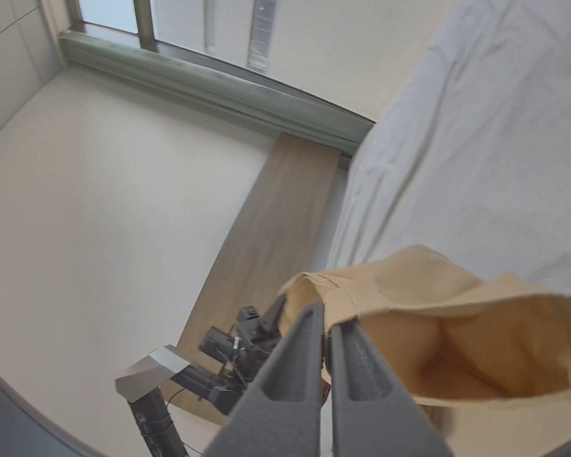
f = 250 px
> Quick one: the surface at (x=437, y=180) or the surface at (x=494, y=261), which is farther out from the camera? Return JSON.
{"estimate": "surface at (x=437, y=180)"}
> In terms of distance to the camera, which is greater: the surface at (x=284, y=197) or the surface at (x=412, y=32)? Return JSON.
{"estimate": "surface at (x=284, y=197)"}
> Work out how far the surface at (x=514, y=105) is from the camera's viewpoint. (Unit: inches) No need to be exact. Return JSON.
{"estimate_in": 10}
> What distance is the surface at (x=175, y=158) from the camera at in inches? No need to be exact. Return JSON.
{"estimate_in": 54}
